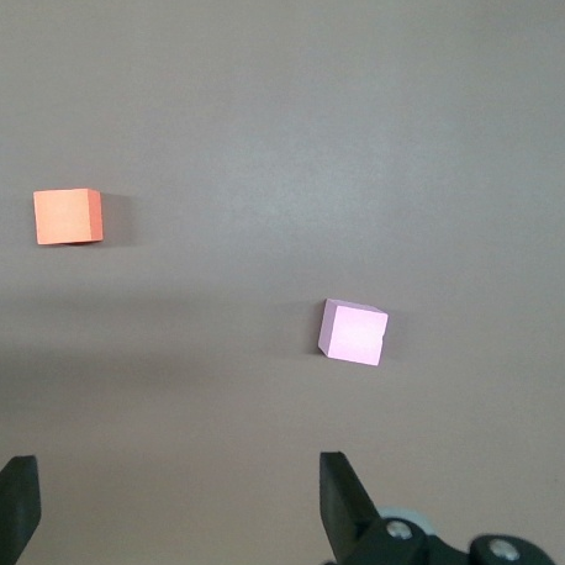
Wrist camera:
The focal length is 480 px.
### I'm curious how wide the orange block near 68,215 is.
Somewhere near 7.1 cm.

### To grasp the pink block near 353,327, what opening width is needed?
Something like 6.8 cm.

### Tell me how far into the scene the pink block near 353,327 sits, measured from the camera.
I'd say 54.3 cm.

